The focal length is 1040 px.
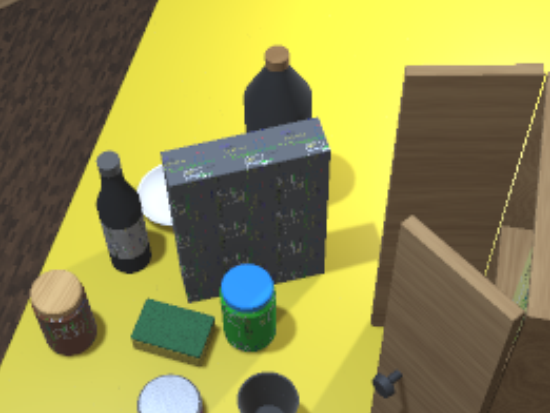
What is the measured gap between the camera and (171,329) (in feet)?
4.574

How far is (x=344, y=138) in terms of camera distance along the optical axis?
161.9 cm

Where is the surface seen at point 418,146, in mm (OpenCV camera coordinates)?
(146, -61, 1108)

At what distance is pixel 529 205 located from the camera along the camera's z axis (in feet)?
3.861

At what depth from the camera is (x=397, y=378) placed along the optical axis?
1.111 meters

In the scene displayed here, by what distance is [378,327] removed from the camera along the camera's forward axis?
56.43 inches

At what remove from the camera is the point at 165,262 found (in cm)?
149.6

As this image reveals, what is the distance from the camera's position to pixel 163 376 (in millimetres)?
1356

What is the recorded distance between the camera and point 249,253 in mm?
1390

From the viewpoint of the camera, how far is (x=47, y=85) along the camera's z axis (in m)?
2.823

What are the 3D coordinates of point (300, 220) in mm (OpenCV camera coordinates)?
(31, 18, 1355)
